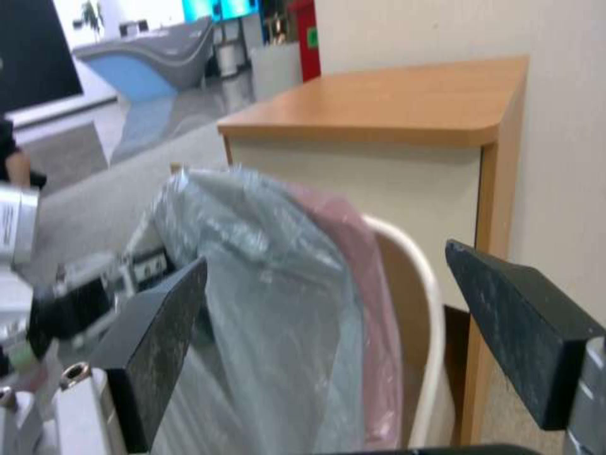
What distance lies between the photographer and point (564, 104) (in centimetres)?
53.1

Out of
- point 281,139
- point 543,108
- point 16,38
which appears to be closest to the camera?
point 281,139

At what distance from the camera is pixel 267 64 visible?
1.12 m

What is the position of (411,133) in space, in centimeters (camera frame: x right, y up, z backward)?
(11.1, 7.5, -31.5)

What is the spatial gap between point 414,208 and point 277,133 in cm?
19.5

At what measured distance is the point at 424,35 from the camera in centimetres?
61.6

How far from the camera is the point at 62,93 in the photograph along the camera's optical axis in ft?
14.23

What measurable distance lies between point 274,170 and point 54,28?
541.8cm

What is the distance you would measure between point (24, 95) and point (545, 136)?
5.48 metres

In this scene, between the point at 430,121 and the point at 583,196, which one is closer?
the point at 430,121

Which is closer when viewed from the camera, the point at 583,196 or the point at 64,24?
the point at 583,196

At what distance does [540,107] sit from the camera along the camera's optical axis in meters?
0.55

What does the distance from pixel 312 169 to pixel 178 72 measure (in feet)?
16.29

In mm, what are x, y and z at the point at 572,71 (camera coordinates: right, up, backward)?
(452, 200, -511)

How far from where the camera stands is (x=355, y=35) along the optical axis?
2.279ft

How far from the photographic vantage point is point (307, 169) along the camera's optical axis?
0.44 m

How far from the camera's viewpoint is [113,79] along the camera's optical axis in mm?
4571

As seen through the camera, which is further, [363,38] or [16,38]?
[16,38]

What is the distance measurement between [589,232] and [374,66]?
48.7 cm

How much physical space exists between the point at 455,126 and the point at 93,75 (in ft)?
18.67

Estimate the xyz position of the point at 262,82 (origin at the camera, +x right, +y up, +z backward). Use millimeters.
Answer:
(-157, 422, -1170)

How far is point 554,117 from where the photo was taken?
54.4 cm

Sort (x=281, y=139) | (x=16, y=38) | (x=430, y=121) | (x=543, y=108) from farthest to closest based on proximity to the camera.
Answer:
(x=16, y=38) → (x=543, y=108) → (x=281, y=139) → (x=430, y=121)
